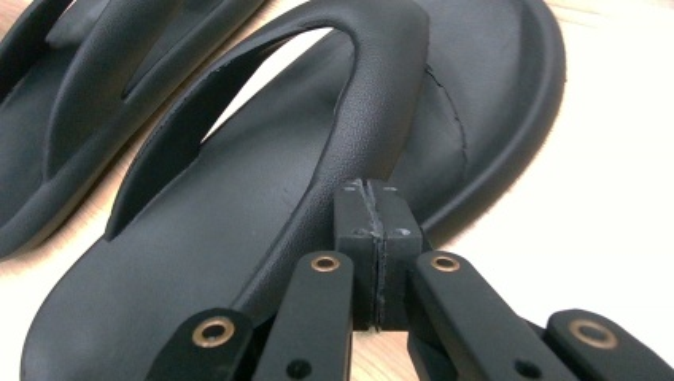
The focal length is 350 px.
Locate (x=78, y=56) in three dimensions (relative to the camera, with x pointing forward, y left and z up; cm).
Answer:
(16.3, 12.2, 6.4)

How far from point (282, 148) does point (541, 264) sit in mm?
119

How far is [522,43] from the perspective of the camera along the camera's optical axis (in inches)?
5.74

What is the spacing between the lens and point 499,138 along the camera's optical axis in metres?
0.128

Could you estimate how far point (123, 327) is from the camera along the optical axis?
0.144 metres

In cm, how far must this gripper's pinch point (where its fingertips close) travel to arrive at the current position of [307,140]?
5.8

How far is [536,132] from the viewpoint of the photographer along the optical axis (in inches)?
5.08

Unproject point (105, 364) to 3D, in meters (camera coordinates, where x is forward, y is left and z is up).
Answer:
(0.135, 0.091, -0.069)

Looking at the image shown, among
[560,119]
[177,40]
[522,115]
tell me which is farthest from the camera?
[177,40]

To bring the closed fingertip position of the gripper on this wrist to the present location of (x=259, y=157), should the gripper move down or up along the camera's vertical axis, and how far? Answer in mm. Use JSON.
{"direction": "up", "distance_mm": 22}

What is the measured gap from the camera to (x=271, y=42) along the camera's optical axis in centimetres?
14.6

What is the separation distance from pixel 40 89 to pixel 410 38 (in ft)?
0.748

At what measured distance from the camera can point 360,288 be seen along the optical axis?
0.260 ft

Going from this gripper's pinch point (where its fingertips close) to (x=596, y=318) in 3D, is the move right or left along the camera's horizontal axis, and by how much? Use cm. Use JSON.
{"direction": "right", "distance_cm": 3.4}

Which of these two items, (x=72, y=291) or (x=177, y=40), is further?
(x=177, y=40)

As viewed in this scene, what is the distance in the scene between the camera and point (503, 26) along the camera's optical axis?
0.508ft

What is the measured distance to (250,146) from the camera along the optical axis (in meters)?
0.166

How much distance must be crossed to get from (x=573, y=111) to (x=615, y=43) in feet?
0.129

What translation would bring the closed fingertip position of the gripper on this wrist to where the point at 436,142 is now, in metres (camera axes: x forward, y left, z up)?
(0.025, -0.031, 0.026)

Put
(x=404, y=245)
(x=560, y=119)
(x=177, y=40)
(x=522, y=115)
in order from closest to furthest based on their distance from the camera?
(x=404, y=245)
(x=522, y=115)
(x=560, y=119)
(x=177, y=40)

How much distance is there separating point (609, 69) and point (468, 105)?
0.231 ft

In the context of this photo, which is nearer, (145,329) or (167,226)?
(145,329)

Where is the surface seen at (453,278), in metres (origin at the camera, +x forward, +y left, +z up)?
(0.067, -0.023, -0.017)

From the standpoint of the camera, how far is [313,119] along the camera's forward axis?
6.33 inches

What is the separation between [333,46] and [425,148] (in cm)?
7.6

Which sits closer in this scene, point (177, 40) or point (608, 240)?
point (608, 240)
